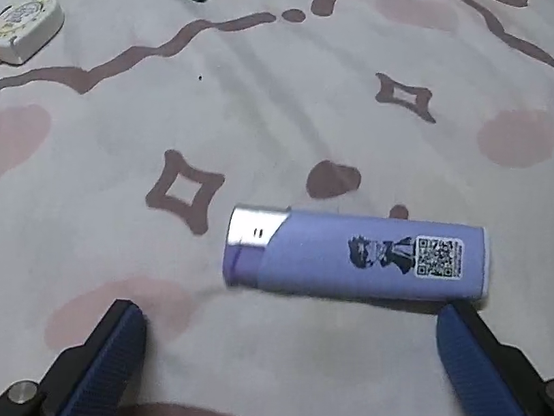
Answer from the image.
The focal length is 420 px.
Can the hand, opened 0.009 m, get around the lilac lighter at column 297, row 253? No.
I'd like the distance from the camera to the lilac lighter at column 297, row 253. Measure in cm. 11.7 cm.
